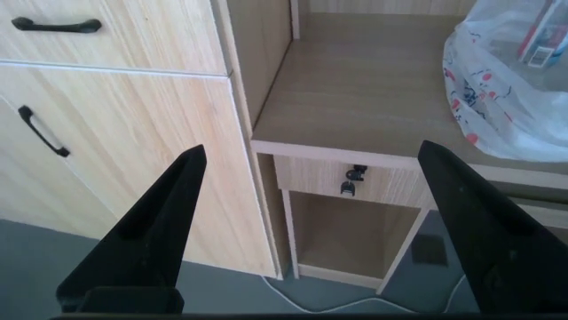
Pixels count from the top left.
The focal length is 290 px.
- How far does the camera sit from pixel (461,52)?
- Approx. 453 mm
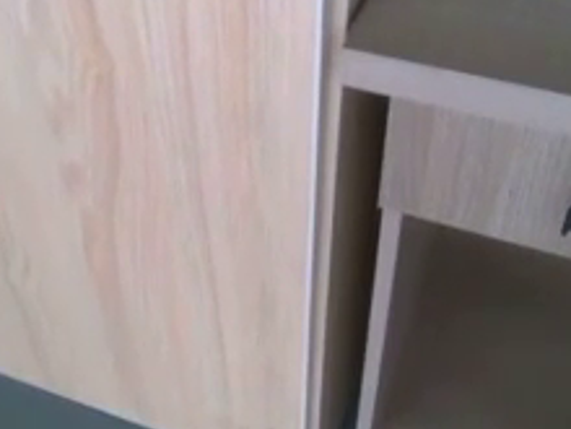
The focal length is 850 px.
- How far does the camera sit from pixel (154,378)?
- Approx. 851 mm
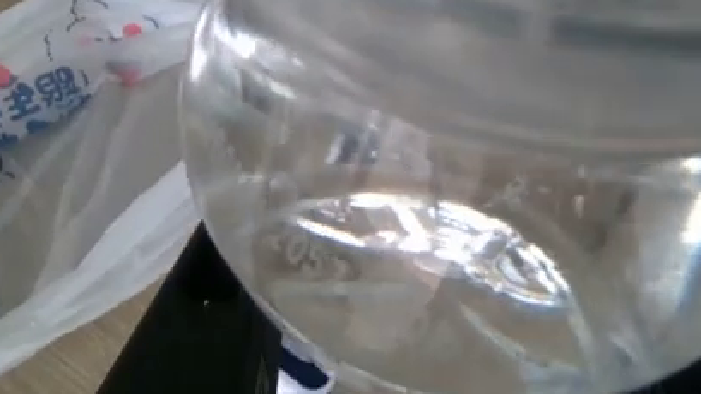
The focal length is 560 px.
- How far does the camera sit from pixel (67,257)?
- Approx. 355 mm
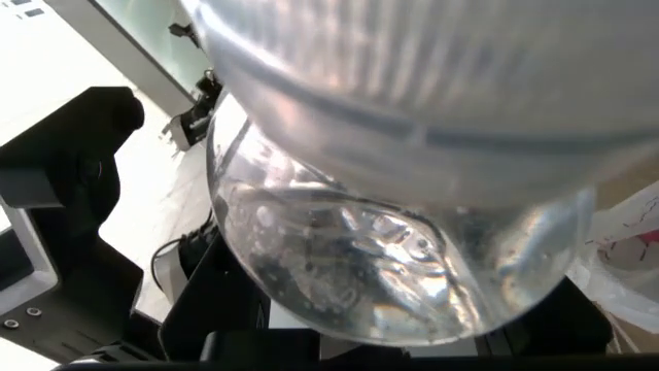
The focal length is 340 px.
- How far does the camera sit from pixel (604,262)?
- Approx. 476 mm
